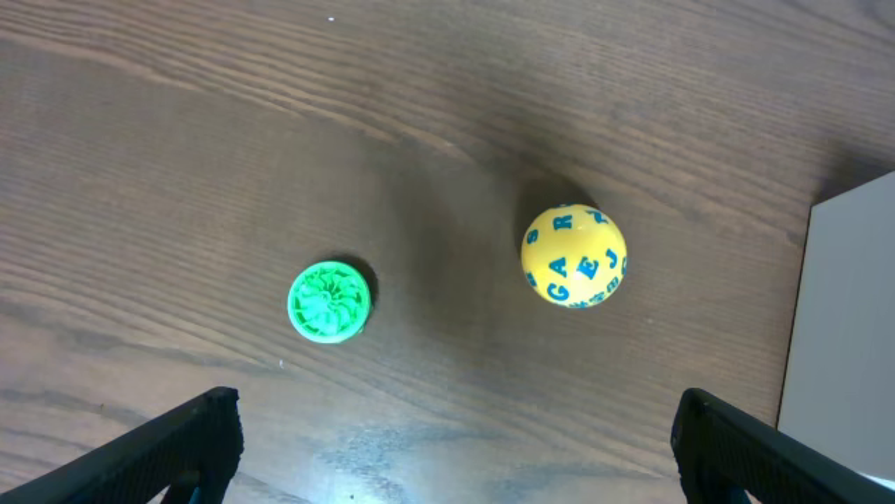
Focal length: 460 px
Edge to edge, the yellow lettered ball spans 6 centimeters.
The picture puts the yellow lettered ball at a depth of 26 centimeters.
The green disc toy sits 29 centimeters from the camera.
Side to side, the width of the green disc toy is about 5 centimeters.
